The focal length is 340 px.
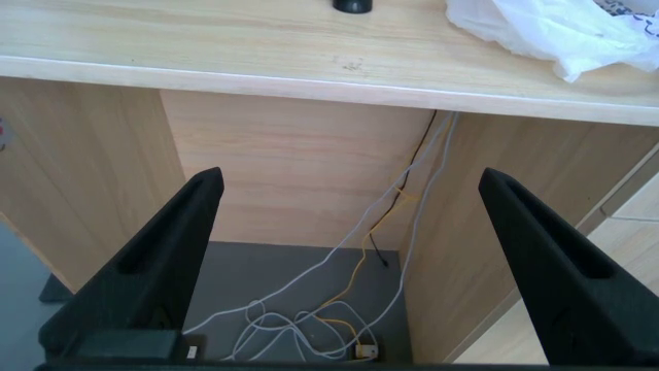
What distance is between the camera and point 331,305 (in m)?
1.15

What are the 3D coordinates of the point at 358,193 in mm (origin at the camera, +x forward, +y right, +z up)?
(1083, 101, 0)

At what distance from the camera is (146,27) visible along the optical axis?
343 millimetres

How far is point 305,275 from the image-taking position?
47.35 inches

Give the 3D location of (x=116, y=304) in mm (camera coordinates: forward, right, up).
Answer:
(71, -44, -23)

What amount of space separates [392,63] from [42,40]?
32.4cm

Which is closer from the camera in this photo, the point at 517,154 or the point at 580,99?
the point at 580,99

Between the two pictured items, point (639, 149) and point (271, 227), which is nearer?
point (639, 149)

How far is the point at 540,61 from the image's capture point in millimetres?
355

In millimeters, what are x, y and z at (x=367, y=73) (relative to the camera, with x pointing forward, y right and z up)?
(309, 37, 110)

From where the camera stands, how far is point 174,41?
0.33 metres

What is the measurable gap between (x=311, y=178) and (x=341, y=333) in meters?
0.51

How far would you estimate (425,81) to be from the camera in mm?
307

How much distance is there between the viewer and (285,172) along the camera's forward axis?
1029 mm

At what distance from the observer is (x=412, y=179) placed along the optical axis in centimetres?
102.6

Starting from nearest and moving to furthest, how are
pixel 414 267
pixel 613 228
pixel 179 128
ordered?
1. pixel 613 228
2. pixel 179 128
3. pixel 414 267

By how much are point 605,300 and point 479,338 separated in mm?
730

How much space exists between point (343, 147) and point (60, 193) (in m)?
0.64

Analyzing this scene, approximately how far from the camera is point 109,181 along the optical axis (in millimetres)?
672

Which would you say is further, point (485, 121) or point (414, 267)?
point (414, 267)

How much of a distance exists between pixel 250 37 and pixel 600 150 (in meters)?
0.44

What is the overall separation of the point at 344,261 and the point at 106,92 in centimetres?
89.4

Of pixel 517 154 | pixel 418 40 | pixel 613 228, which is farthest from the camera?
pixel 517 154
